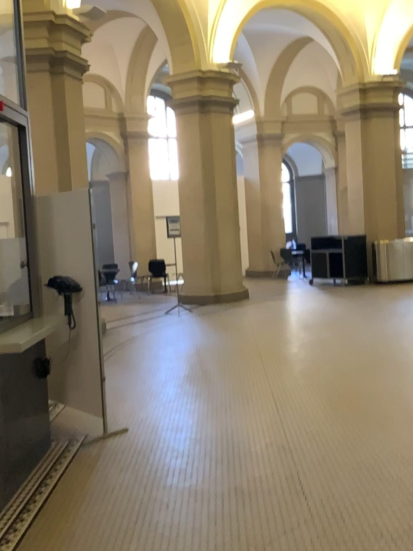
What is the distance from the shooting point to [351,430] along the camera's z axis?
196 inches

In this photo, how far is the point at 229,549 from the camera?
3.33 meters

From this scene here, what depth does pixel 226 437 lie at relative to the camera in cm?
501

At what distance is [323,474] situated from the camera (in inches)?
166

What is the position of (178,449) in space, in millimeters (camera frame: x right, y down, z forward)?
(-195, 1235, 4802)

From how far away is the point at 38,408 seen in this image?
479 cm

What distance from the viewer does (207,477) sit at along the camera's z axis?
4268 millimetres

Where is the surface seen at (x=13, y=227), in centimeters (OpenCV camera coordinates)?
(-140, -35, 481)

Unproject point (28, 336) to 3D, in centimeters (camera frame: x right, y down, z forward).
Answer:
(-112, 39, 422)

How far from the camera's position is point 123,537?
352cm

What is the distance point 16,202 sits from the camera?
16.0ft

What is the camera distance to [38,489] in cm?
418
